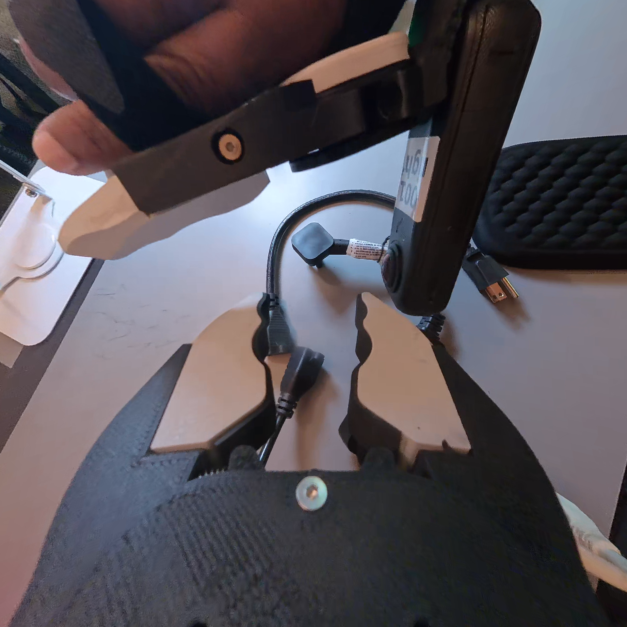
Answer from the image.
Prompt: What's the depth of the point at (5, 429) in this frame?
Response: 30.5 cm

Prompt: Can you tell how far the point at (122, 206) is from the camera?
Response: 7.7 cm

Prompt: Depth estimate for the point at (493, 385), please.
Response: 23.7 cm

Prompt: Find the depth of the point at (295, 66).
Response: 8.0 cm

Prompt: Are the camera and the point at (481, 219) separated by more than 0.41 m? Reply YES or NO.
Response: NO

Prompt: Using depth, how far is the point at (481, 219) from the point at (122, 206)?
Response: 28.8 cm

